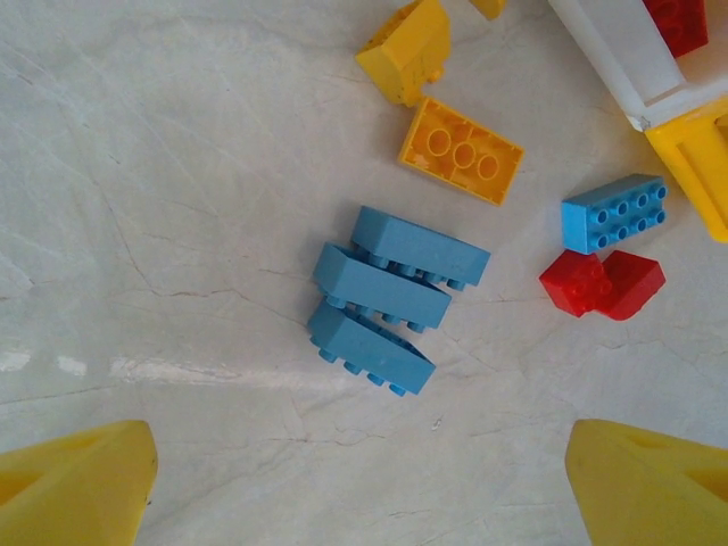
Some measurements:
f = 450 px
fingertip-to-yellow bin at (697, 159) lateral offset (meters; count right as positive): +0.191
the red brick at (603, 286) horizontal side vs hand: right
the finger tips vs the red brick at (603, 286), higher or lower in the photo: lower
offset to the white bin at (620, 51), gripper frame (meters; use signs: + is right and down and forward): +0.124, -0.075, +0.166
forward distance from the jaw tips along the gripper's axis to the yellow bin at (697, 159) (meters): 0.183
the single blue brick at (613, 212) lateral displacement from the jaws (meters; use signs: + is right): +0.153
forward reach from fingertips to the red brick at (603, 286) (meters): 0.179
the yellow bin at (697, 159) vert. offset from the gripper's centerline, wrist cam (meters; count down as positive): -0.022
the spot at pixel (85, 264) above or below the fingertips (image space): above
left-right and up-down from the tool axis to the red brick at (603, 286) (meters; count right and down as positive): +0.154, +0.056
